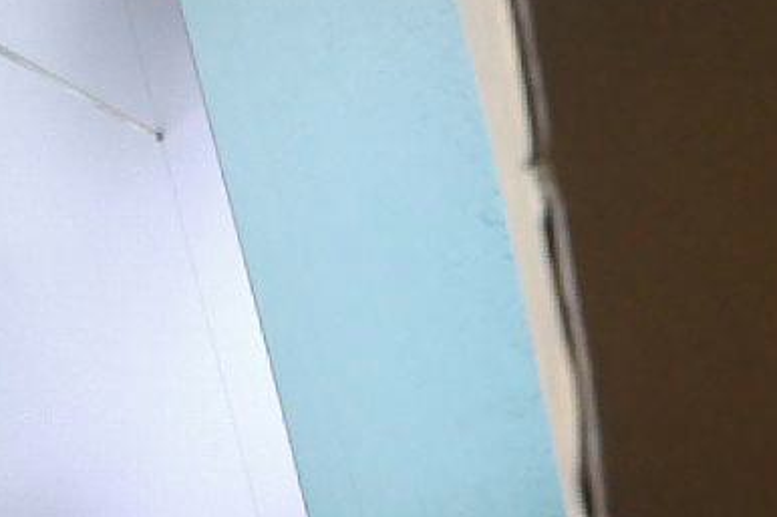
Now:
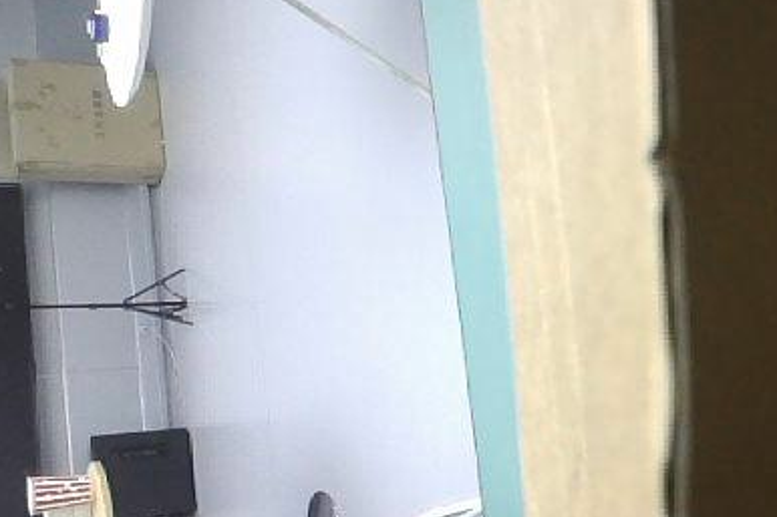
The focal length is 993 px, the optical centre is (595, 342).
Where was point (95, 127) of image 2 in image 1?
out of view
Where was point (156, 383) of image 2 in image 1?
out of view
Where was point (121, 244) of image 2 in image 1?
out of view
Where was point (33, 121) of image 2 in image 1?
out of view
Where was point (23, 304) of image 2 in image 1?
out of view
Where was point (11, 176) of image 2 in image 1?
out of view
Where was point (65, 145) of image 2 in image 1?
out of view
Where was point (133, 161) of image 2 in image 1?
out of view
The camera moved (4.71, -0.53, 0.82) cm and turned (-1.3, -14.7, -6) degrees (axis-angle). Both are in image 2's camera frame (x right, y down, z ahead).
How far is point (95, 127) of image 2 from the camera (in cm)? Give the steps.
Match in image 1: out of view, so can't triangulate
Estimated depth ≈ 440.9 cm
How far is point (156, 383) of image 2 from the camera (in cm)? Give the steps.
Match in image 1: out of view, so can't triangulate
Estimated depth ≈ 455.7 cm
